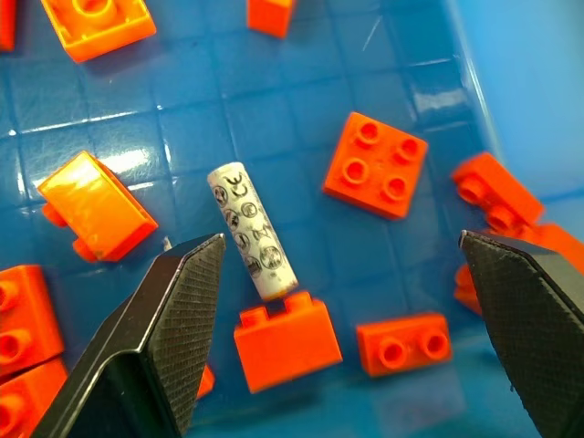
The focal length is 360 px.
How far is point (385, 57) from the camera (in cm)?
15.4
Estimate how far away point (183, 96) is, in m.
0.142
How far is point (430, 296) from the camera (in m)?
0.140
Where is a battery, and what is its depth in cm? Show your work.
Position in the image: (252, 230)
Edge pixels: (222, 166), (282, 295)
Apparent span = √((282 − 222)² + (295 − 166)²) = 142 px
Physical span ≈ 5.0 cm
Distance = focal length × physical span ÷ apparent span = 360 × 5.0 ÷ 142 = 12.7 cm
